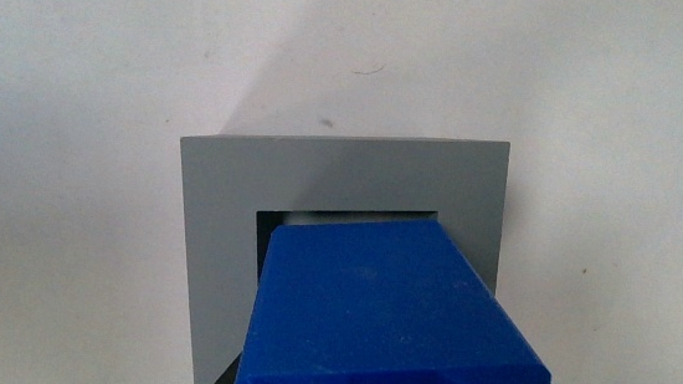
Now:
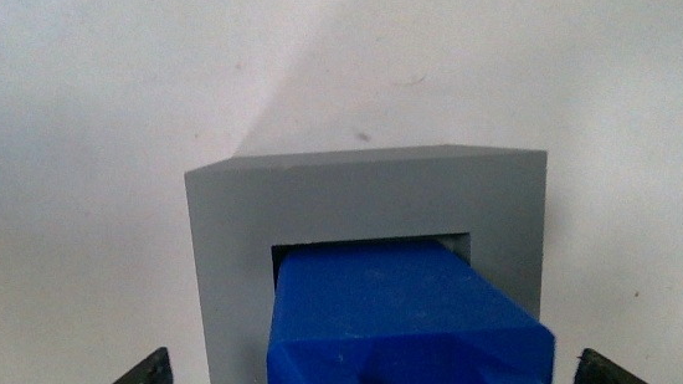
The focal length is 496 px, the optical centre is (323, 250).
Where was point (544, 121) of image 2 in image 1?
[497, 108]
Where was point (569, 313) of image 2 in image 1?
[523, 290]
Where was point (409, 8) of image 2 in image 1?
[369, 0]
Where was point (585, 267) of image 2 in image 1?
[537, 246]
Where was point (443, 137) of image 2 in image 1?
[403, 123]
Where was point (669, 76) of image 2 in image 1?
[612, 67]
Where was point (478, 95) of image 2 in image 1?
[435, 83]
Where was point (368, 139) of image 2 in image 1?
[331, 125]
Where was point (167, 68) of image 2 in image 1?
[138, 57]
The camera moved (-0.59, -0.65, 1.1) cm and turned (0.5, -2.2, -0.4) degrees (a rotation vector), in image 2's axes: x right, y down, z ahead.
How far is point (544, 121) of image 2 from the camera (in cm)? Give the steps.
In image 1: (497, 108)
Lens distortion: small
With the camera's turn undone = (497, 108) rotated by (-0.5, 2.2, 0.4) degrees = (519, 112)
Parallax in x = 519 - 544 = -25 px
Pixels from centre = 519 - 323 = 196 px
Depth = (focal length * move right - pixels from centre * move ahead) / parallax = (496 * (-0.59) - 196 * 1.1) / (-25) = (-292.64 - 215.6) / (-25) = -508.24 / (-25) = 20.3 cm
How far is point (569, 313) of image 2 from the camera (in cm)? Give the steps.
In image 1: (523, 290)
Lens distortion: small
With the camera's turn undone = (523, 290) rotated by (-0.5, 2.2, 0.4) degrees = (545, 297)
Parallax in x = 545 - 569 = -24 px
Pixels from centre = 545 - 323 = 222 px
Depth = (focal length * move right - pixels from centre * move ahead) / parallax = (496 * (-0.59) - 222 * 1.1) / (-24) = (-292.64 - 244.2) / (-24) = -536.84 / (-24) = 22.4 cm
